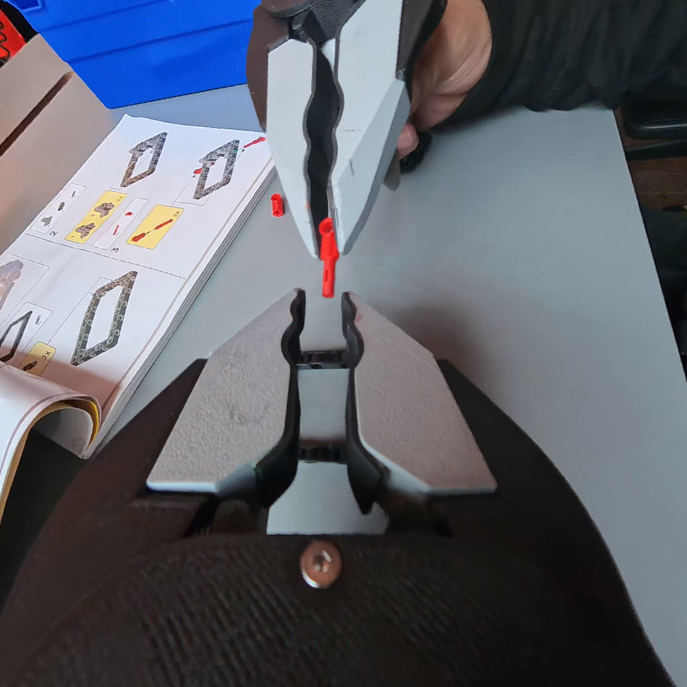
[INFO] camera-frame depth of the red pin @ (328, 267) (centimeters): 13.2
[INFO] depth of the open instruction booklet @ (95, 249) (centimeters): 24.8
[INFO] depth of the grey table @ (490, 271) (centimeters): 19.7
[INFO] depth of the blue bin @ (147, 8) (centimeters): 26.3
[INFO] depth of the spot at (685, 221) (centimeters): 30.6
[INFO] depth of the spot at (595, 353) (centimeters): 17.1
